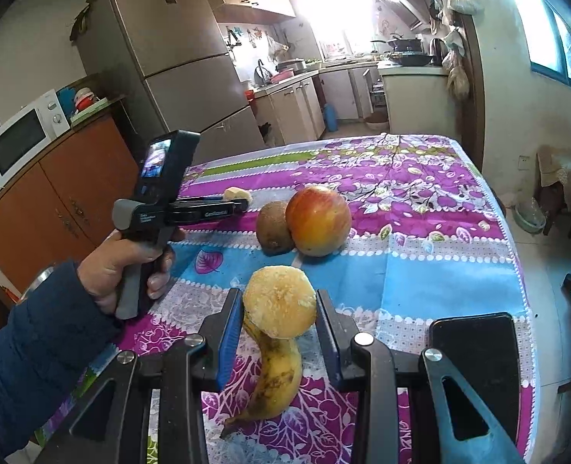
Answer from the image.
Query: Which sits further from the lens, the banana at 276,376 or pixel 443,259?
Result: pixel 443,259
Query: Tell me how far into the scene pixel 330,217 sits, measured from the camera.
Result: about 20.9 cm
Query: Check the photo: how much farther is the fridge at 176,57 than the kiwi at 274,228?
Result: about 50.6 cm
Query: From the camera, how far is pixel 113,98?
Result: about 75.6 cm
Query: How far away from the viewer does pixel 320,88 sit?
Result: about 242.8 cm
